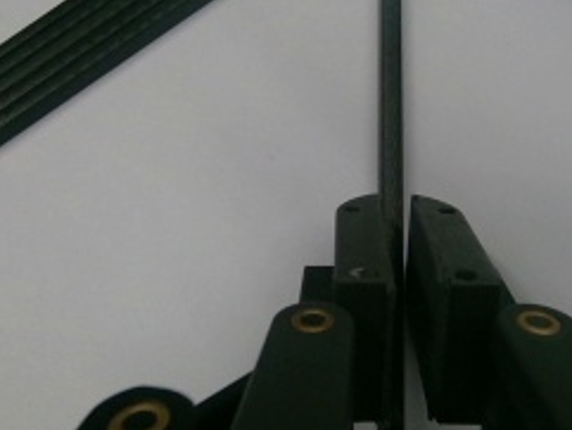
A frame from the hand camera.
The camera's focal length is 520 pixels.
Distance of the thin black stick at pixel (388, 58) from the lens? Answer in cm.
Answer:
13.3cm
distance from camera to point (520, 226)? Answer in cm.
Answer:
11.3cm
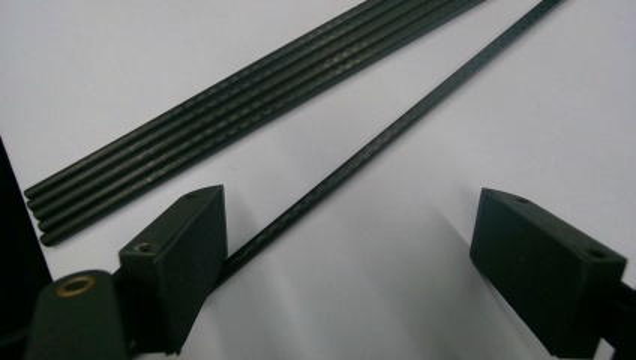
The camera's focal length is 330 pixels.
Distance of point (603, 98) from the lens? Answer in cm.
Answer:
12.9cm
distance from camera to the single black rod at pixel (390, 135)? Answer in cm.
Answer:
12.2cm
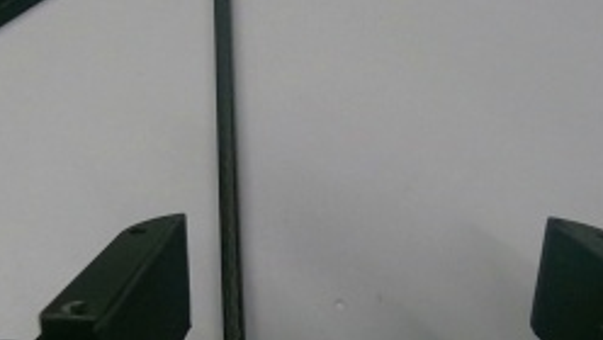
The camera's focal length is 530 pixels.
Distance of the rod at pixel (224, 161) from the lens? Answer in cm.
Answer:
15.2cm
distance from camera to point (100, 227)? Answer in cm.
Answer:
14.2cm
